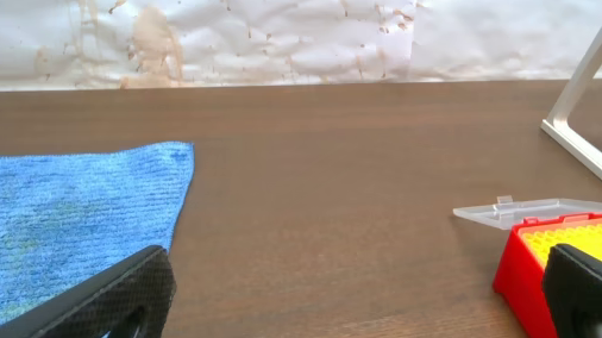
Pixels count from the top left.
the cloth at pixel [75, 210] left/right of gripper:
left
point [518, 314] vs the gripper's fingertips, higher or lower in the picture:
lower
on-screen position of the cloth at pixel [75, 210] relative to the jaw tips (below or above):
above
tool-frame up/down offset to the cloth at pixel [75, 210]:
down by 140 millimetres
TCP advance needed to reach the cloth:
182 millimetres
